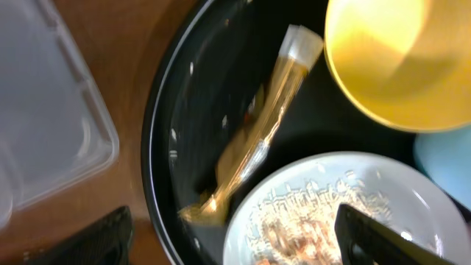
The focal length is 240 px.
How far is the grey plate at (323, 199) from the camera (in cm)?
17.8
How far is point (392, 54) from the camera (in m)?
0.17
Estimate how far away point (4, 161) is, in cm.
22.0
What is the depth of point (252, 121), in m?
0.17
